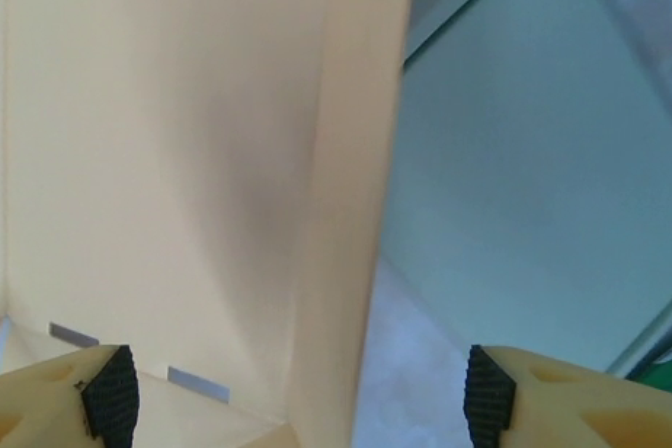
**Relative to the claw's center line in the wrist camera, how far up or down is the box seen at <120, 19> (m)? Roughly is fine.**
0.04 meters up

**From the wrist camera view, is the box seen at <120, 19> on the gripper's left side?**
yes

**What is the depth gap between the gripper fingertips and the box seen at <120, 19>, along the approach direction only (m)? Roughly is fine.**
0.10 meters

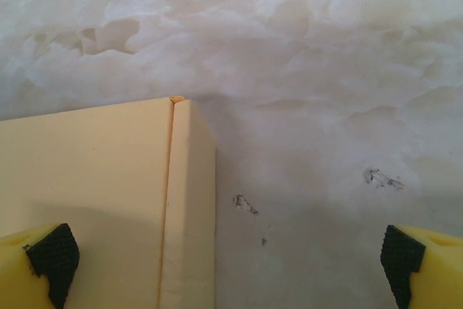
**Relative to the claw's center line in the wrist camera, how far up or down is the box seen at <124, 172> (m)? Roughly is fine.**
0.01 meters up

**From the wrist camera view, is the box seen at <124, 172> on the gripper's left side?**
yes

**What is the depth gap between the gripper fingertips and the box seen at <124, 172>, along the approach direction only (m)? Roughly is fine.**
0.02 meters

